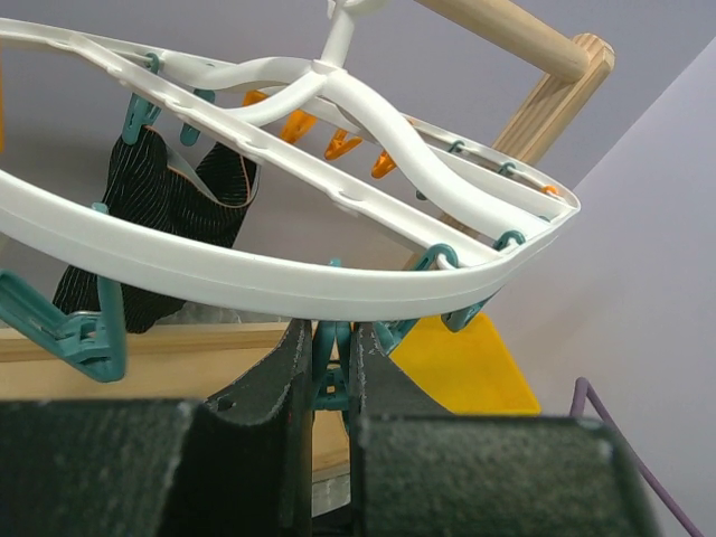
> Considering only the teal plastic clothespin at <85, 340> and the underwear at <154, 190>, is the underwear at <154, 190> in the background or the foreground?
The background
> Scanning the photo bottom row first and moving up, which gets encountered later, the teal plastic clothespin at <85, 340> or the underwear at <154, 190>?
The underwear
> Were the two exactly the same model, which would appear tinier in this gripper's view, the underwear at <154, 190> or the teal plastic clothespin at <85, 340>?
The underwear
